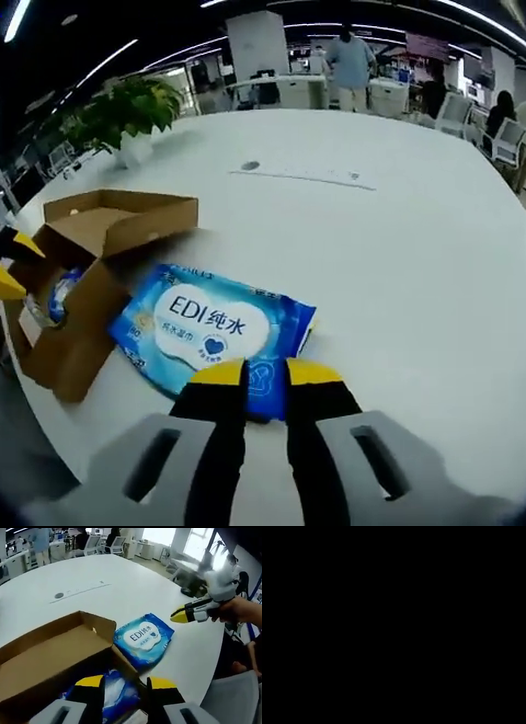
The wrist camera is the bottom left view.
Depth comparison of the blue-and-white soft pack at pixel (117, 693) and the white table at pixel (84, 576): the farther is the white table.
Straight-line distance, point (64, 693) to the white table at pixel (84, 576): 0.558 metres.
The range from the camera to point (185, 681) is 0.249 metres.
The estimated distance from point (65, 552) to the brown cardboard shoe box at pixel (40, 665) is 3.007 metres.
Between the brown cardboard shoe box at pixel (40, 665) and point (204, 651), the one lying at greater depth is point (204, 651).
